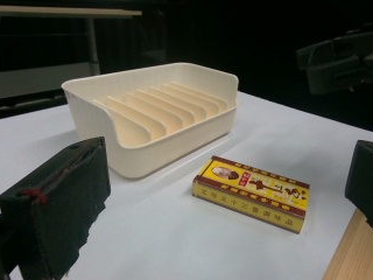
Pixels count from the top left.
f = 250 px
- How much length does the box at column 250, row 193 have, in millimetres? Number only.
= 118
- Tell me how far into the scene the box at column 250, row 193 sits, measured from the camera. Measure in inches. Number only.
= 10
